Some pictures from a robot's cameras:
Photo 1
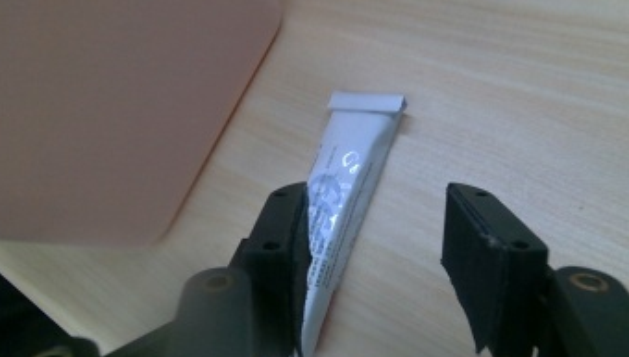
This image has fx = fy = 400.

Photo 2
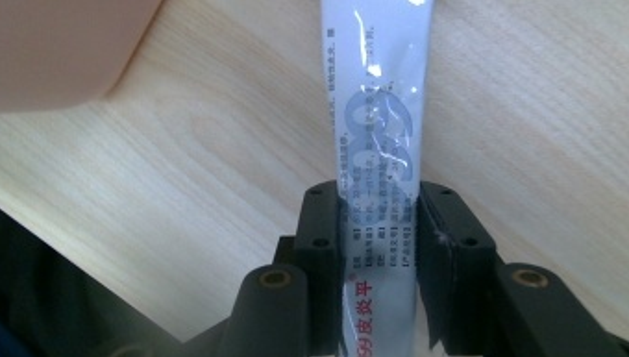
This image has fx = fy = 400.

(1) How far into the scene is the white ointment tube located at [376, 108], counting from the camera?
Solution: 8.8 cm
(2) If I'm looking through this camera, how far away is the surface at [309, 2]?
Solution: 12.3 cm
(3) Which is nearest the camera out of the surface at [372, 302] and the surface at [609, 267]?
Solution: the surface at [372, 302]
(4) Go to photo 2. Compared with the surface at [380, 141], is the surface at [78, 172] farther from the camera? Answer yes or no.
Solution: yes
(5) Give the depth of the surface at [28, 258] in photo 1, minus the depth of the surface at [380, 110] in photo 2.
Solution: 13.9 cm
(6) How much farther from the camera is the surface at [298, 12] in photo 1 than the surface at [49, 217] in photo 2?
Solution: 4.8 cm
